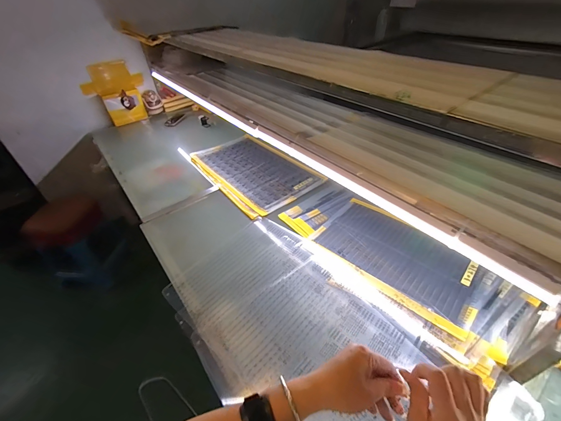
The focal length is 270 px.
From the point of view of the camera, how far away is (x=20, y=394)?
50.28 inches

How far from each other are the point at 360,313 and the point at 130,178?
46.57 inches

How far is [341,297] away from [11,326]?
169.1cm

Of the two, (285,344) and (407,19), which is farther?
(407,19)

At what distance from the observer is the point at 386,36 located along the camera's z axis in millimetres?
2186

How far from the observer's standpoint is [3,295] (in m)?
1.374

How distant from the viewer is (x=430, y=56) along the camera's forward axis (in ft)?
7.084

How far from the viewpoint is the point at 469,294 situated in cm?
74.5

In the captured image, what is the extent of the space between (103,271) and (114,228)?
0.839ft

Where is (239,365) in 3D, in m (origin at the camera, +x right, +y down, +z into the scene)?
(-0.096, 0.363, 0.636)

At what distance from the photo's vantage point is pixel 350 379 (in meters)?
0.342

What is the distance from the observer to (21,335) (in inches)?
54.35

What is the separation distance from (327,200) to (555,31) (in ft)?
6.047

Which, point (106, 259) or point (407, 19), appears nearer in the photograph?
point (106, 259)

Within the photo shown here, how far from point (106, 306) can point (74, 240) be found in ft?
1.359

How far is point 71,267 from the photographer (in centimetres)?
151.4

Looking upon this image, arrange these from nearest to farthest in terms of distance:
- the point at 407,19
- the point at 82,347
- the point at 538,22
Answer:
1. the point at 82,347
2. the point at 538,22
3. the point at 407,19

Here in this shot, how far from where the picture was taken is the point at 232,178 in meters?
1.252

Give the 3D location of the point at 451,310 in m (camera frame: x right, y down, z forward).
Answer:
(0.450, 0.262, 0.715)

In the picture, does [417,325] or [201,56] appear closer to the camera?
[417,325]

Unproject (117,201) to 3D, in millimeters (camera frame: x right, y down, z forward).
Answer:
(-992, -57, 1651)

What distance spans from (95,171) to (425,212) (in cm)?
171.8

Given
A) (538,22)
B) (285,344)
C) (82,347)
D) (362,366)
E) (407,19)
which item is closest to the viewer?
(362,366)
